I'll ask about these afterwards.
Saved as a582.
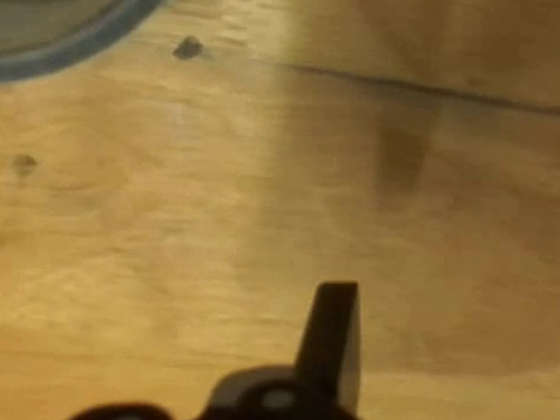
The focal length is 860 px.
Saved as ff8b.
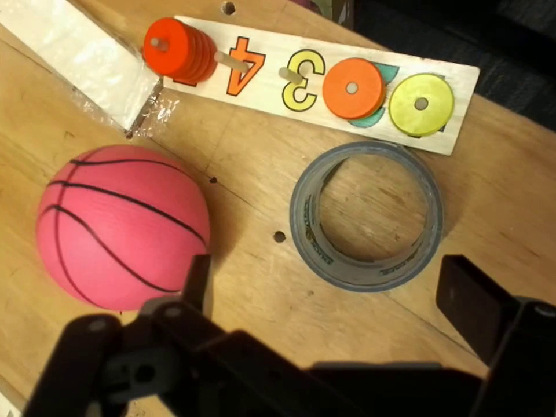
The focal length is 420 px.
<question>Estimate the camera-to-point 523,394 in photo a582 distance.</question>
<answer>about 21.9 cm</answer>
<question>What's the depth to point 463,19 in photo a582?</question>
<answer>about 18.0 cm</answer>
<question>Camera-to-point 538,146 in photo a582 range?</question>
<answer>about 19.0 cm</answer>
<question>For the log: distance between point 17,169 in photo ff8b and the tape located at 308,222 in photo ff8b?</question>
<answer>about 31.2 cm</answer>
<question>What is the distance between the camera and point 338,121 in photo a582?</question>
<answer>about 19.4 cm</answer>
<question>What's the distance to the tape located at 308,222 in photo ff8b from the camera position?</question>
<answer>about 29.1 cm</answer>
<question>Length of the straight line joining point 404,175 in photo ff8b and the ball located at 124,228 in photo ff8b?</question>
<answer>about 18.6 cm</answer>
